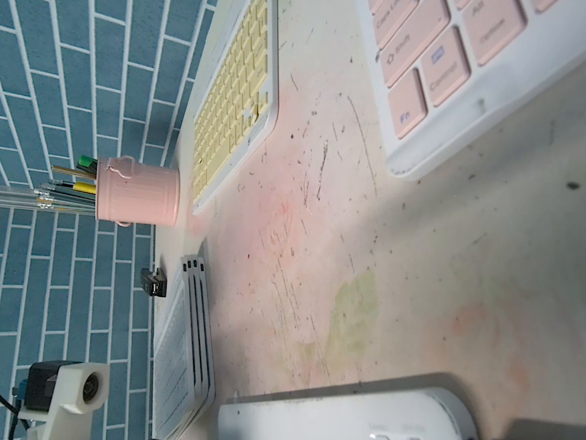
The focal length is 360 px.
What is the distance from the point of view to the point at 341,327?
0.159 m

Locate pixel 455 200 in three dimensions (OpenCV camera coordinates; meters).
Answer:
(0.051, -0.005, 0.113)

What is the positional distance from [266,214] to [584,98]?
18.6cm

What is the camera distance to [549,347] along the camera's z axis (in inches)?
3.30

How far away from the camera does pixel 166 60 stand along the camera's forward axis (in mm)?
543

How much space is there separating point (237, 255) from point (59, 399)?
155 mm

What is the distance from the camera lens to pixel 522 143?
9.6 centimetres

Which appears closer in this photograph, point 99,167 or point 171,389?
point 171,389

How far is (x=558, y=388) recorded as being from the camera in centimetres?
8.1

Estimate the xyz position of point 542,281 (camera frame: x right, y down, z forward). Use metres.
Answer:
(0.061, 0.014, 0.087)

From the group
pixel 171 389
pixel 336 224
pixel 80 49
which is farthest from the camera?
pixel 80 49

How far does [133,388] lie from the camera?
2.559 feet

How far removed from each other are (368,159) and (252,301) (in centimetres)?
14.5

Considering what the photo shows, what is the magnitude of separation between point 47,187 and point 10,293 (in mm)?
353

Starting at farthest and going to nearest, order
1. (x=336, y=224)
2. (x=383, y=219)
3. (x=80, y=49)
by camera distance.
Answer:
(x=80, y=49)
(x=336, y=224)
(x=383, y=219)

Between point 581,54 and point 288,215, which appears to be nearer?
point 581,54

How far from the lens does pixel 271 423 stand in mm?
205

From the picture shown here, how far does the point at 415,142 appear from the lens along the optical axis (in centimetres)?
12.4

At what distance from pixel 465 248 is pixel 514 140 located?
0.100ft

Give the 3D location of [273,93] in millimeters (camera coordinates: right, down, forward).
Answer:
(-13, -76, 247)

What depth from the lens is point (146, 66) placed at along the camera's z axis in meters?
0.550

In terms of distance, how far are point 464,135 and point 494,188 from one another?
0.057 ft

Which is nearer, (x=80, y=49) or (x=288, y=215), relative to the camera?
(x=288, y=215)
